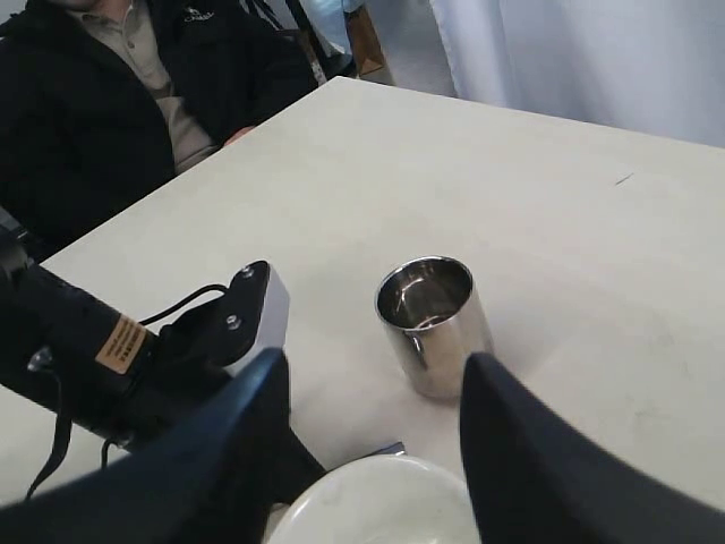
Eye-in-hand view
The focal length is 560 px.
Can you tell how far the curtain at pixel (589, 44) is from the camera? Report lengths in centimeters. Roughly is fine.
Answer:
81 centimeters
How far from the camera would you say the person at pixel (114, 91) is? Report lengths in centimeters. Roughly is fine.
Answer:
101 centimeters
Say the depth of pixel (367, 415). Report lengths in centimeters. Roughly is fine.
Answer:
40 centimeters
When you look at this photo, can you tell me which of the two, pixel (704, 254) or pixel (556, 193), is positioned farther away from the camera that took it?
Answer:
Pixel (556, 193)
